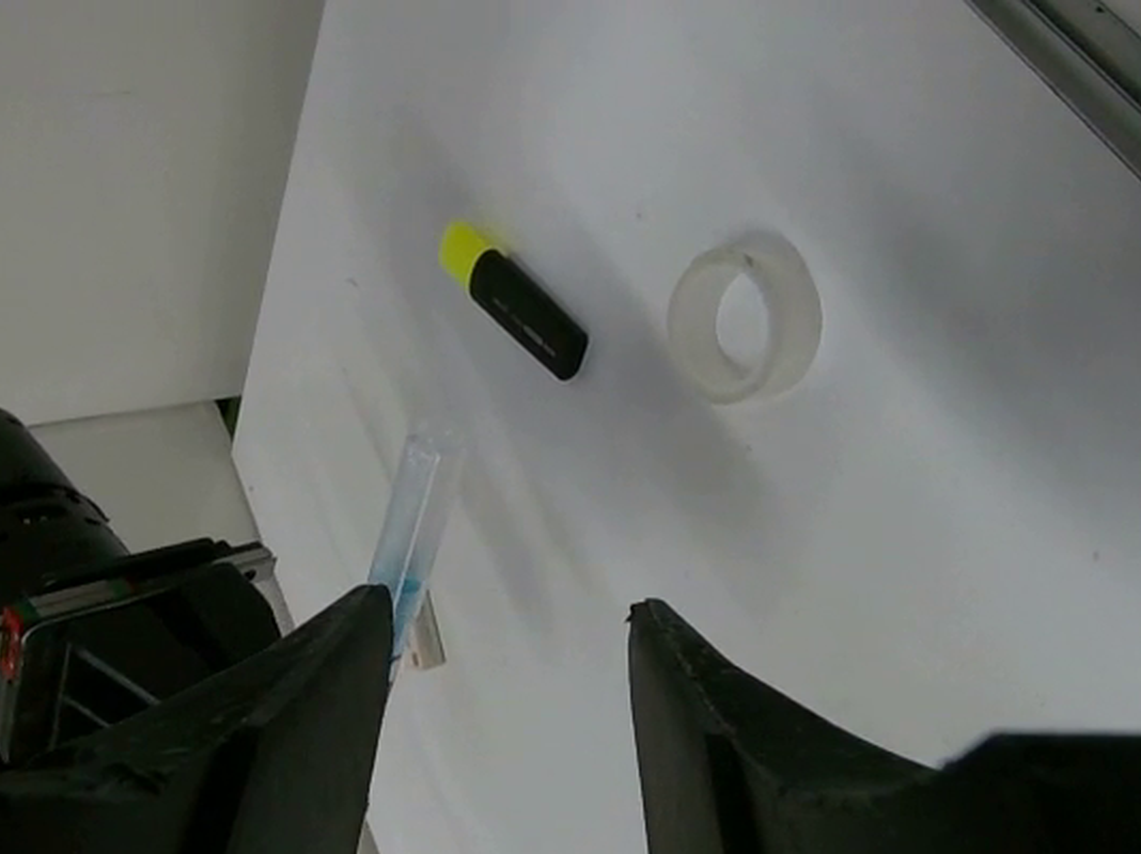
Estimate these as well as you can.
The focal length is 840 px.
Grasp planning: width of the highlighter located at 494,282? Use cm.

2.5 centimetres.

